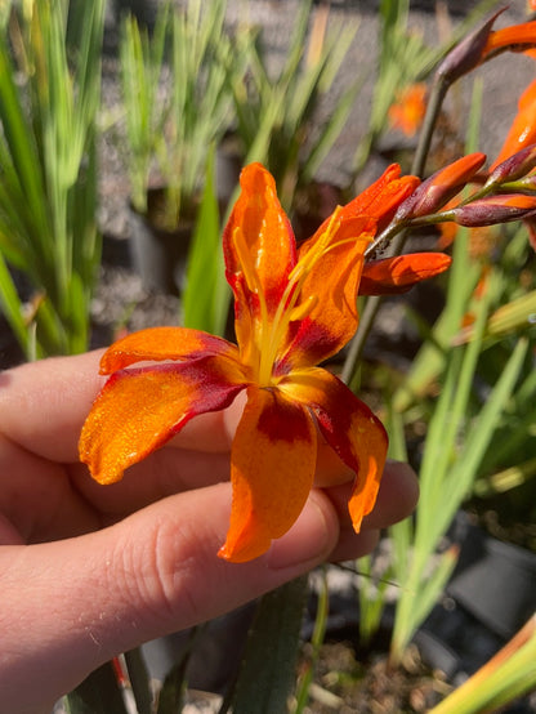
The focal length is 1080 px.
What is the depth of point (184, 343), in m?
0.217
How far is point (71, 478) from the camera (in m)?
0.332
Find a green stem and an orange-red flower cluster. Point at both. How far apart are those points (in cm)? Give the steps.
Green stem: pixel (401, 235), depth ≈ 22.9 cm
Orange-red flower cluster: pixel (266, 361), depth ≈ 22.5 cm
Gap across the image ≈ 3.9 cm
Depth gap = 22.9 − 22.5 = 0.4 cm
Straight-line distance = √(gap across the image² + depth gap²) = √(3.9² + 0.4²) = 3.9 cm
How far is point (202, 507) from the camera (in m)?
0.243
